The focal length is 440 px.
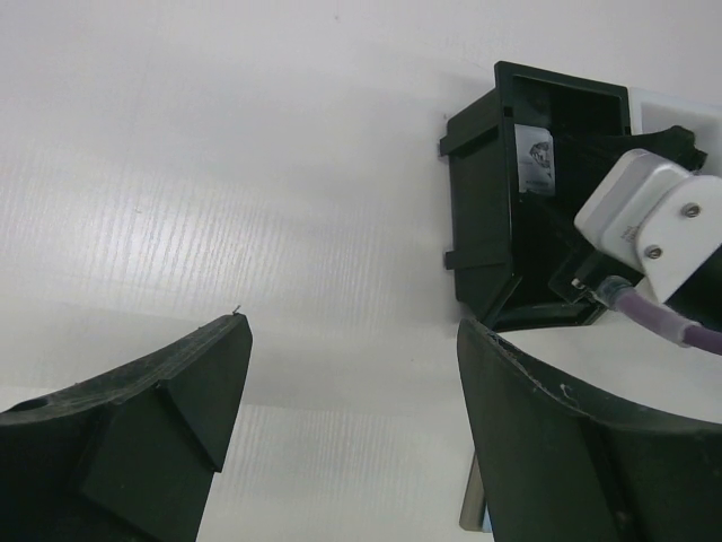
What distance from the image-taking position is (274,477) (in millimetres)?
295

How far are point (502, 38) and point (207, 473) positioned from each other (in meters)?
0.412

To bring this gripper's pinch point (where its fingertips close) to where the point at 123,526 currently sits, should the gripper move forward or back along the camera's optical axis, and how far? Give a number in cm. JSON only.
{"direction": "back", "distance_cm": 7.3}

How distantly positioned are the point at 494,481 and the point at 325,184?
0.830 ft

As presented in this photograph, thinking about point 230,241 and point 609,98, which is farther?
point 609,98

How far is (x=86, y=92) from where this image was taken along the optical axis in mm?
272

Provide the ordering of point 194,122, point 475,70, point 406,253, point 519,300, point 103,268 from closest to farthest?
1. point 103,268
2. point 194,122
3. point 519,300
4. point 406,253
5. point 475,70

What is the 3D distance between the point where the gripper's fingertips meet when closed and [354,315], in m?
0.172

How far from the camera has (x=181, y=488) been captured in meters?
0.095

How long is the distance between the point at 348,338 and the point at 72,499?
0.258 metres

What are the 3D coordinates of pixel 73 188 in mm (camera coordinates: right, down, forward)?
(-179, -54, 266)

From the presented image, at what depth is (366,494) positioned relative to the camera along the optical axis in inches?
12.41

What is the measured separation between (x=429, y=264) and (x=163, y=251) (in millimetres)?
192

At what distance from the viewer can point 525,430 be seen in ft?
0.274

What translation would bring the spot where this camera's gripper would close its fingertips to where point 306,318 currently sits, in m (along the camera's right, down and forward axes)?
(-0.037, 0.015, 0.160)

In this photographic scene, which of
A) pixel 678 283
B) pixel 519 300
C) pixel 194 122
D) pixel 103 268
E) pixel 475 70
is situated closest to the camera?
pixel 678 283

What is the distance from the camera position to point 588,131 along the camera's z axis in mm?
353

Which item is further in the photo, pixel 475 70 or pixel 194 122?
pixel 475 70

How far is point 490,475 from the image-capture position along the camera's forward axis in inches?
4.24

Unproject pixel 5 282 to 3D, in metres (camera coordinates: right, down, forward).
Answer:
(-0.210, 0.004, 0.252)

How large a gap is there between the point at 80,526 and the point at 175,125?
0.273 metres

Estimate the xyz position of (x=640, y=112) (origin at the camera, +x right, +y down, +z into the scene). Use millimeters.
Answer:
(208, -123, 327)

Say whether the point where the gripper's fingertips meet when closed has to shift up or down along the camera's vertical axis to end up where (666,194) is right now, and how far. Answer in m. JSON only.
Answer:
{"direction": "up", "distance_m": 0.047}

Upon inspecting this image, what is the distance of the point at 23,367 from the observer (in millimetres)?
253

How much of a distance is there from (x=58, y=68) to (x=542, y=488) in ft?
1.101

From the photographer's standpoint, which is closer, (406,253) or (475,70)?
(406,253)

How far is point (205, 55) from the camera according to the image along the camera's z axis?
0.297 meters
